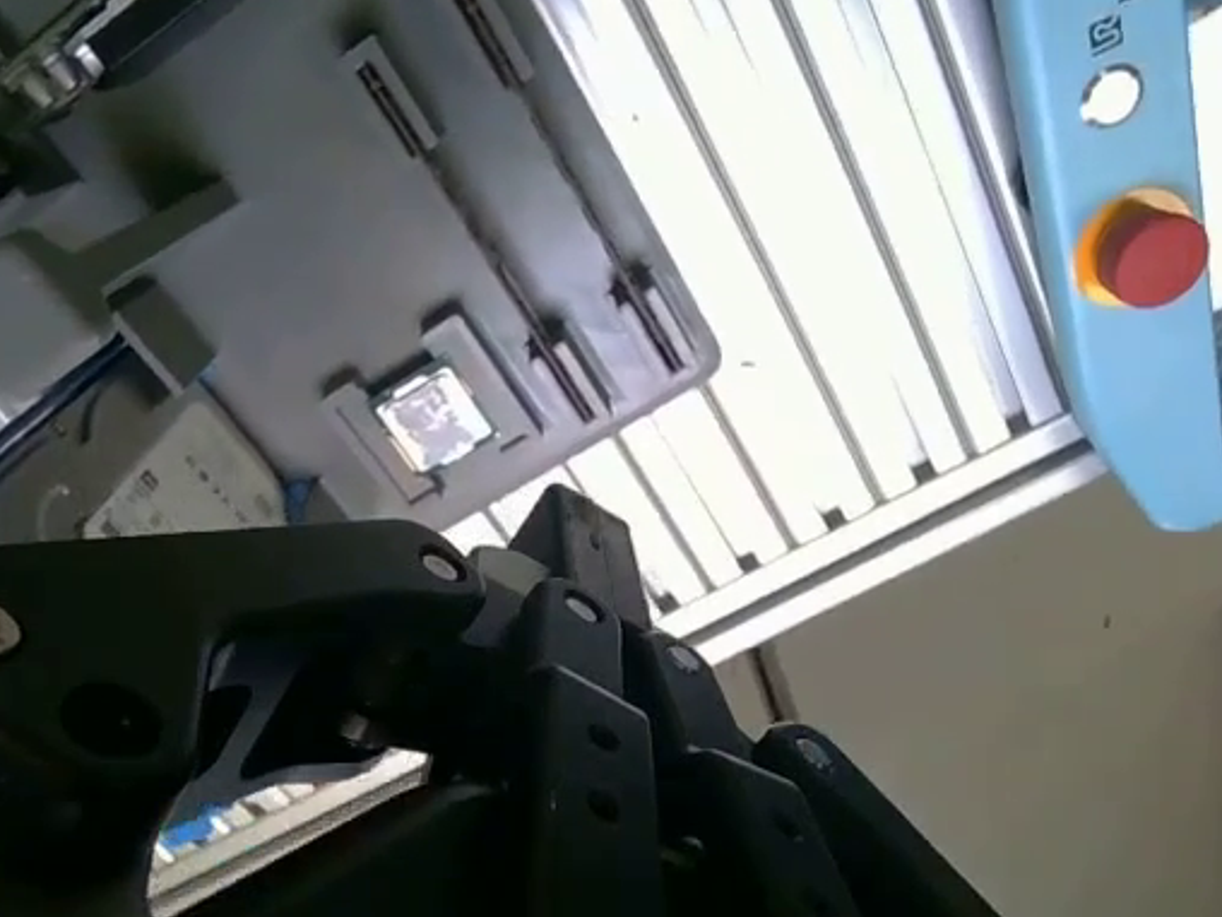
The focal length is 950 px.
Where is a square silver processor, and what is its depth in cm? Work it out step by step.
Position in the image: (434, 419)
Edge pixels: (407, 381), (458, 457)
Span in pixels = √((458 - 407)² + (457 - 381)²) = 92 px
Physical span ≈ 3.4 cm
Depth = focal length × physical span / span in pixels = 950 × 3.4 / 92 = 35.1 cm
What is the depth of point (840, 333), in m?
0.359
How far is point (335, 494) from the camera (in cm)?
38.2
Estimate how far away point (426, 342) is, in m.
0.342
